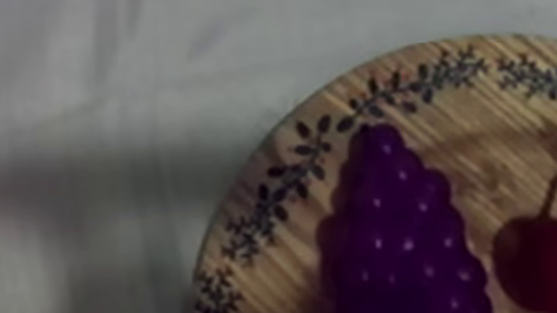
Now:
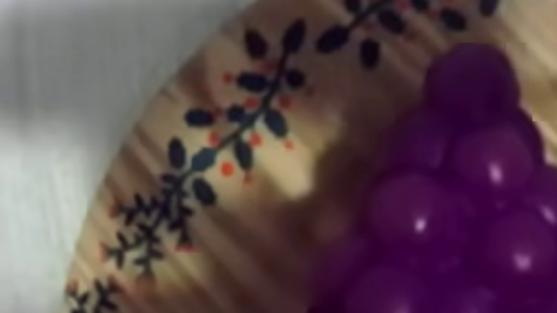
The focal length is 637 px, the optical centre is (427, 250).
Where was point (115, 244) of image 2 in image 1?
[229, 246]
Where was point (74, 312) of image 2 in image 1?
[203, 289]
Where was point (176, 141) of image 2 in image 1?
[262, 185]
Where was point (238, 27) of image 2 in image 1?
[291, 120]
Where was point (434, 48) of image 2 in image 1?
[401, 124]
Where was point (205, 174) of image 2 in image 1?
[281, 202]
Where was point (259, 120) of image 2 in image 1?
[309, 171]
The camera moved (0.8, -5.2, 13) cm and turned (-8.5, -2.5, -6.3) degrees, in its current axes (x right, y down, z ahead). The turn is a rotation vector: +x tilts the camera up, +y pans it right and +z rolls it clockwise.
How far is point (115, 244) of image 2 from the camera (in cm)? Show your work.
Match in image 1: (229, 246)
Lens distortion: too large to triangulate
Estimated depth ≈ 15.7 cm
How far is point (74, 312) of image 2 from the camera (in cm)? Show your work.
Match in image 1: (203, 289)
Lens distortion: too large to triangulate
Estimated depth ≈ 15.7 cm
